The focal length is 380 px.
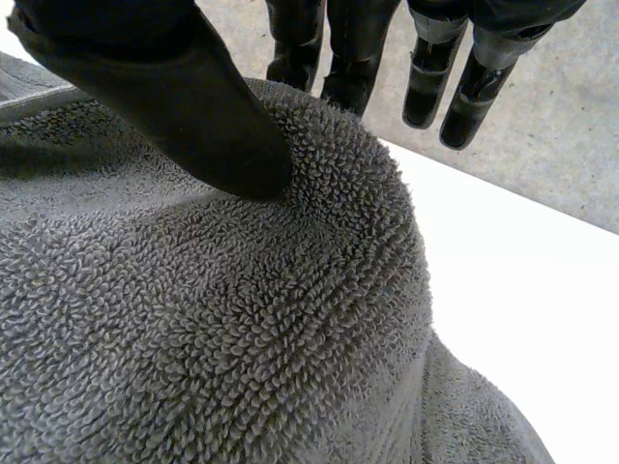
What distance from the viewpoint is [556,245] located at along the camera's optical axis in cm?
44.1

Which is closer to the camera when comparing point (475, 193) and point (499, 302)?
point (499, 302)

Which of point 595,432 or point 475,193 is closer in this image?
point 595,432

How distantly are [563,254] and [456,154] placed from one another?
0.797 feet

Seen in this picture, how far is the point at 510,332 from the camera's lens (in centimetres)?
29.6

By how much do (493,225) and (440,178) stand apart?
130 mm

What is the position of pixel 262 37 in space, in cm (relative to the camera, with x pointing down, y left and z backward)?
(-36.7, 8.3, -72.5)

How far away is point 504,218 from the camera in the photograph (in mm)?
473

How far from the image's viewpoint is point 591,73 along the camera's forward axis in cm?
49.3

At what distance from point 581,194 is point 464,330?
387 millimetres

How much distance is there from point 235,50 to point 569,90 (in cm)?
58.6

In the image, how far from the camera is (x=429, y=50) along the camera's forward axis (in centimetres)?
15.7

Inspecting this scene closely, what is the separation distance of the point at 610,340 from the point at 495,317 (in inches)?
3.97

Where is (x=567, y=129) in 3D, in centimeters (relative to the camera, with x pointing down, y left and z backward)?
(-13.9, -36.2, -52.3)

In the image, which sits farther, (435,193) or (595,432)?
(435,193)

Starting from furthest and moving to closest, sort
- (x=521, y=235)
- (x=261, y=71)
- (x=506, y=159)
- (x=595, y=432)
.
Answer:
(x=261, y=71) → (x=506, y=159) → (x=521, y=235) → (x=595, y=432)

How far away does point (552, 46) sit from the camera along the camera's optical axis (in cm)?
50.5

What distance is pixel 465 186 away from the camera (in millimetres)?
553

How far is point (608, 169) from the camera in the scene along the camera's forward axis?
20.16 inches

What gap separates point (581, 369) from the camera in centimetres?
28.2

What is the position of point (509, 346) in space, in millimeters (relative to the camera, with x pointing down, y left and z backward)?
(89, -153, -285)

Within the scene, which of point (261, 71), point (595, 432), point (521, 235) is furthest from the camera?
point (261, 71)

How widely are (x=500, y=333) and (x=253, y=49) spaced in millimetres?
674
